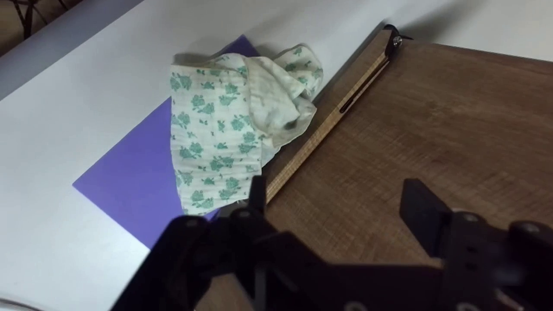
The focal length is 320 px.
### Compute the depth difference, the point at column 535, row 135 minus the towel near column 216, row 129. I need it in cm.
about -15.9 cm

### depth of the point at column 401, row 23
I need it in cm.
about 41.3 cm

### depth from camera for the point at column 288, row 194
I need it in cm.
about 35.0 cm

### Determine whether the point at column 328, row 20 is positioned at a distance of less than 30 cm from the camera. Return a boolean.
false

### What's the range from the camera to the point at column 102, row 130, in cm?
about 35.3 cm

